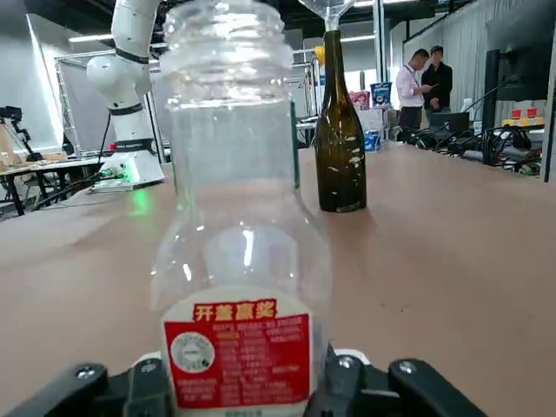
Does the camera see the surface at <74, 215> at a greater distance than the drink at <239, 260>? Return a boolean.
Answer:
true
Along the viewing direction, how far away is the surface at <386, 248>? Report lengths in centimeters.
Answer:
41.7 centimeters
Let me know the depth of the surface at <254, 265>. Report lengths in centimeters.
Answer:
9.4 centimeters
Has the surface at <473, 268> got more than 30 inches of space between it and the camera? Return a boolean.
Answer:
false
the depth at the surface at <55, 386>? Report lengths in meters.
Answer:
0.096 meters
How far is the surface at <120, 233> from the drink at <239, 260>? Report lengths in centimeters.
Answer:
57.7 centimeters
